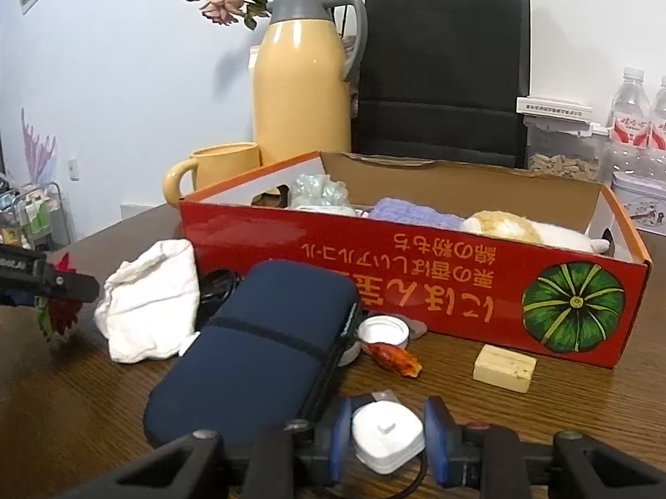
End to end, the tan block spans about 0.032 metres.
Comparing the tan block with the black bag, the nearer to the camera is the tan block.
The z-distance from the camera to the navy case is 0.190 metres.
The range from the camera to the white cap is 0.252 metres.
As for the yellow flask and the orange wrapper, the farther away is the yellow flask.
